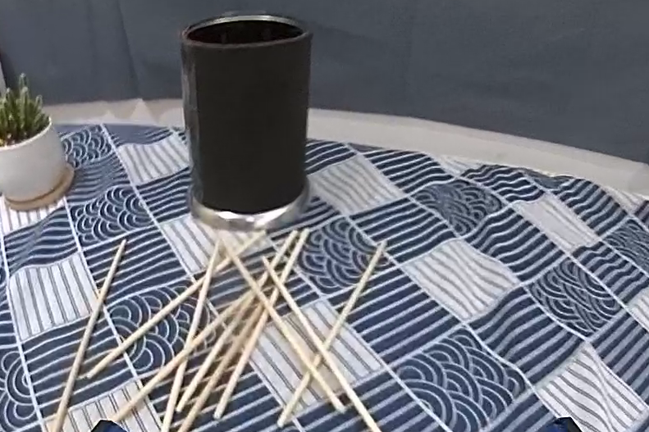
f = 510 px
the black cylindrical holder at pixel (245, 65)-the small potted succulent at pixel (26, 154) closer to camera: the black cylindrical holder
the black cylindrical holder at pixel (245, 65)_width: 0.100 m
